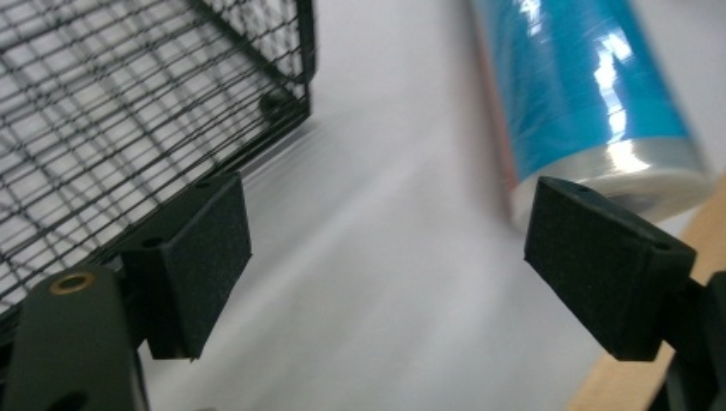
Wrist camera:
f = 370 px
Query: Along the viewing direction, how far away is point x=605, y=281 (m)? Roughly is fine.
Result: 0.08 metres
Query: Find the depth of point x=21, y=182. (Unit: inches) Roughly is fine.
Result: 7 inches
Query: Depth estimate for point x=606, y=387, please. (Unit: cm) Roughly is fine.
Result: 15 centimetres
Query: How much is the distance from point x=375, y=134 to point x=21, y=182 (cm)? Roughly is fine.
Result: 17 centimetres
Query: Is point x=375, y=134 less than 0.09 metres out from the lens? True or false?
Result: false
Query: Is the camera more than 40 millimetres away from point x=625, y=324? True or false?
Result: true
